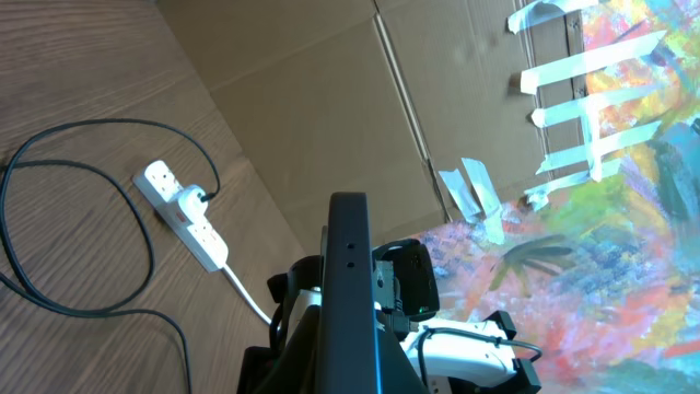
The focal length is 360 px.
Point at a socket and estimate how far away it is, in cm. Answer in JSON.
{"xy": [156, 182], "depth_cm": 54.1}
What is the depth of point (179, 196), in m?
0.542
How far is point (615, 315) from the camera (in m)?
1.294
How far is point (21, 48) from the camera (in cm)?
43.0
